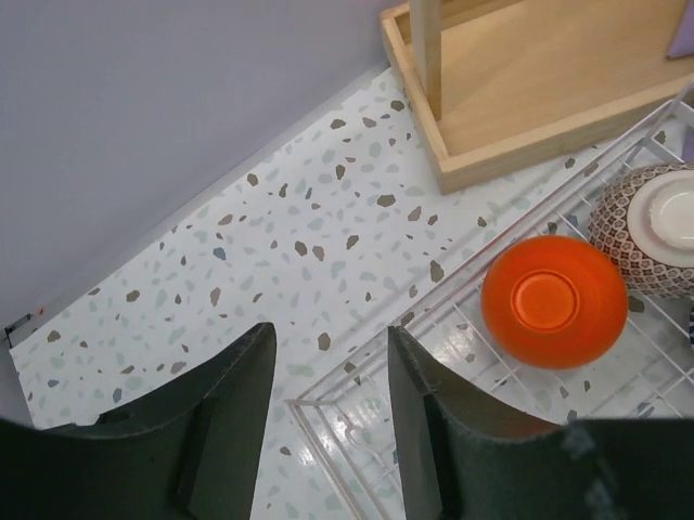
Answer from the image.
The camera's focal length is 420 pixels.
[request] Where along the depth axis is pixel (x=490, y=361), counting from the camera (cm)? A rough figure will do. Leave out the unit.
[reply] 41
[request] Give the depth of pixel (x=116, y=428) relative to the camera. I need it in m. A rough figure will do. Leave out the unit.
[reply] 0.06
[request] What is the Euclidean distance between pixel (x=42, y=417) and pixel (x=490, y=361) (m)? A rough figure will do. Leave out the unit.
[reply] 0.52
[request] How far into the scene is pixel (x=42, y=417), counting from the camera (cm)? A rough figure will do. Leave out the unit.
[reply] 49
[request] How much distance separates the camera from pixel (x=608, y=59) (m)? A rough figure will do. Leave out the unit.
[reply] 0.48
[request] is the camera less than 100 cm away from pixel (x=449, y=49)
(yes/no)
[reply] yes
